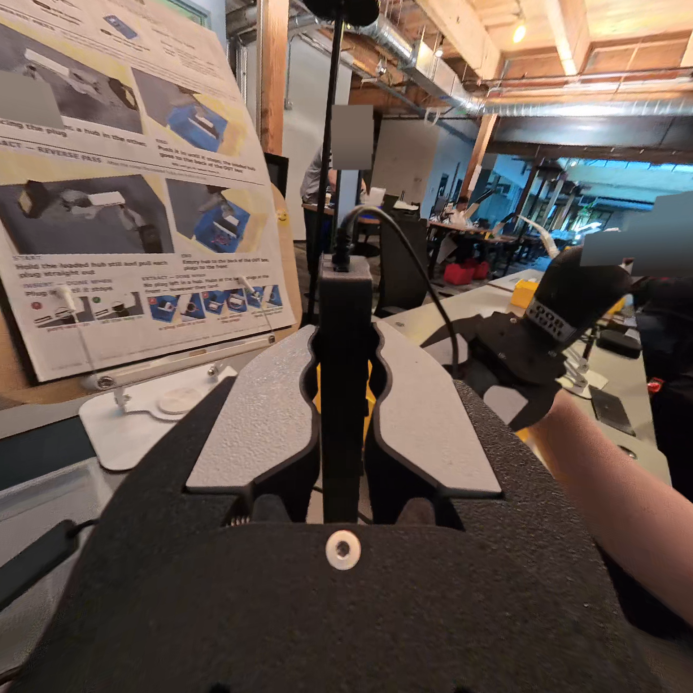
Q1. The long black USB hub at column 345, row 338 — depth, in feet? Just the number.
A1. 0.4

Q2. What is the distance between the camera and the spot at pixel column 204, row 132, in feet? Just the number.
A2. 1.2

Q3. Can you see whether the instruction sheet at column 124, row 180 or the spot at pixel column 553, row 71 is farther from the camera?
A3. spot at pixel column 553, row 71

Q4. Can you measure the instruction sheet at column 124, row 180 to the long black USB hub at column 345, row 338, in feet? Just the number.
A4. 1.1

